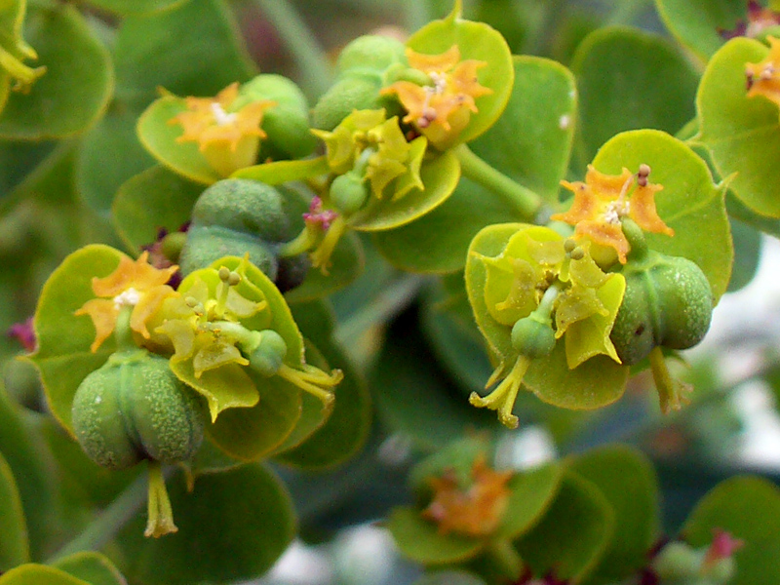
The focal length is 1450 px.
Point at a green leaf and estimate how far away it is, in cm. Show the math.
Location: (504, 154)
Endpoints: (412, 269), (572, 80)
Size in pixels = √((572 - 412)² + (269 - 80)²) = 248 px
Real size ≈ 1.1 cm
Depth = focal length × real size / size in pixels = 1450 × 1.1 / 248 = 6.4 cm
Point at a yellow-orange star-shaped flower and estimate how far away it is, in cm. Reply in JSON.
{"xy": [612, 208], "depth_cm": 5.8}
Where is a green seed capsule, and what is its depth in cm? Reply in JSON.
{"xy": [136, 412], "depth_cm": 5.6}
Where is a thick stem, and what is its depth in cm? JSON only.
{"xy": [498, 183], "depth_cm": 6.5}
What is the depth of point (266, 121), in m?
0.065
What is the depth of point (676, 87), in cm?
7.6
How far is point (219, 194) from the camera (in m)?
0.061
